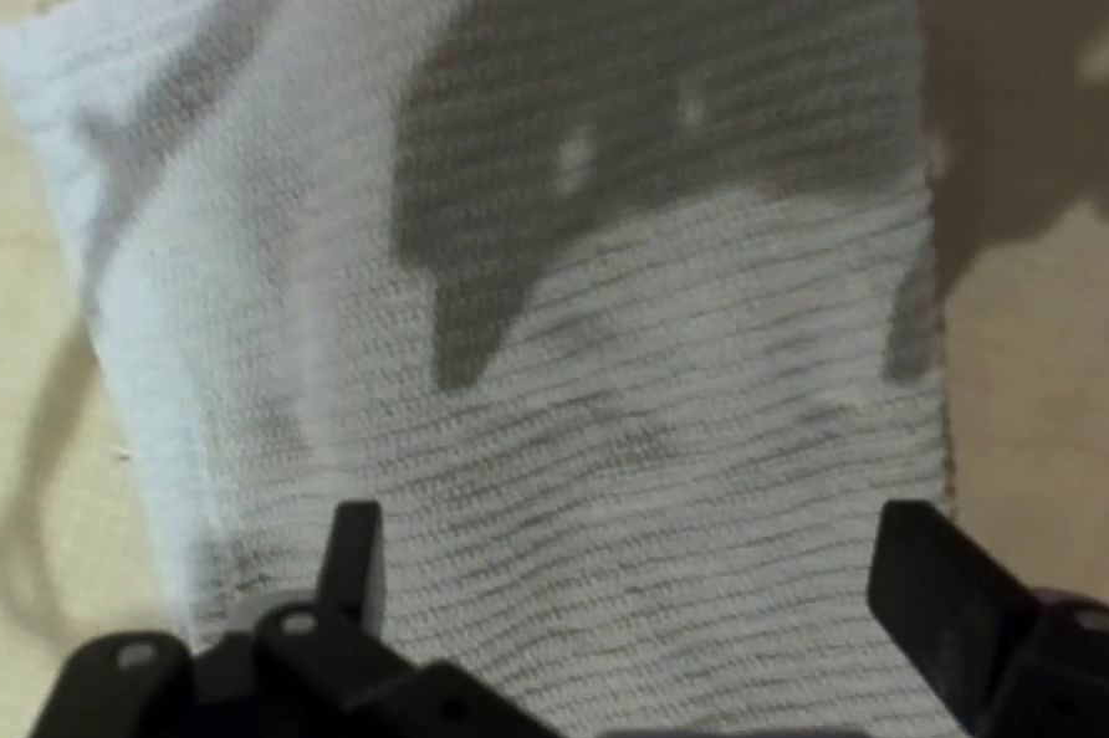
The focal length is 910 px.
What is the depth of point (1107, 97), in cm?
19.3
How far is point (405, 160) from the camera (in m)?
0.199
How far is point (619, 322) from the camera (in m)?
0.209
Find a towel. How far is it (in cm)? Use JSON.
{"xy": [499, 252], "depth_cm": 20.4}
